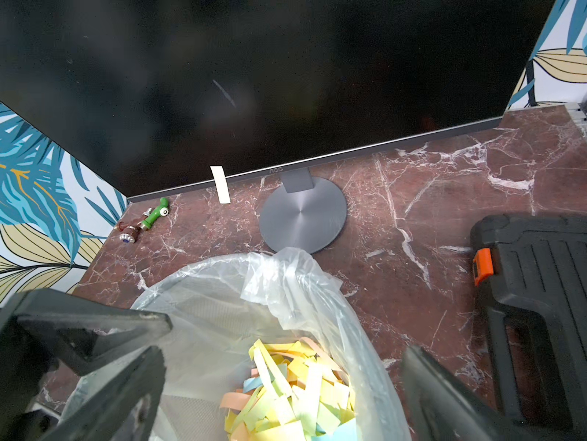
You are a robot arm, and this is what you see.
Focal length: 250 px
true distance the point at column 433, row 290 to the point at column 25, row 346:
46.9 centimetres
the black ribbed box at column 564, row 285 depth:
30.4 centimetres
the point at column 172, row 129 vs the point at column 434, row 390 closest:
the point at column 434, row 390
